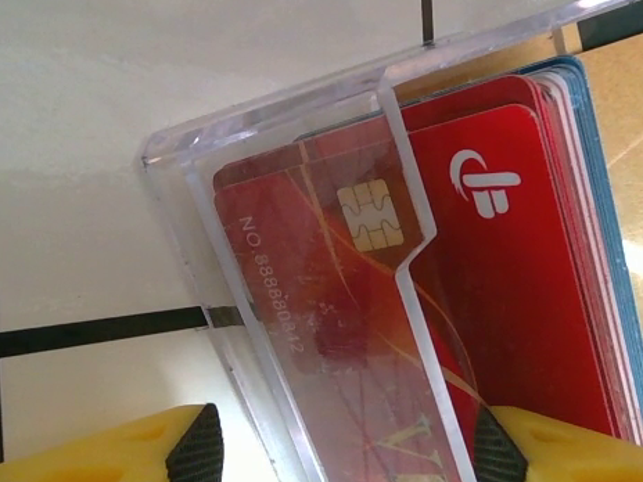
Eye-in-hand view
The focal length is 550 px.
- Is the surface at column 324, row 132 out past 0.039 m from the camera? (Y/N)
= Y
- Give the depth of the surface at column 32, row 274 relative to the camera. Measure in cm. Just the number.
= 8.8
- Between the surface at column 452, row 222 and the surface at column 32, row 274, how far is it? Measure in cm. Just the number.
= 6.6
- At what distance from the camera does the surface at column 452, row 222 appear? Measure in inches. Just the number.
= 3.1
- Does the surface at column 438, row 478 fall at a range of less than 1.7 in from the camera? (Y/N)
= N
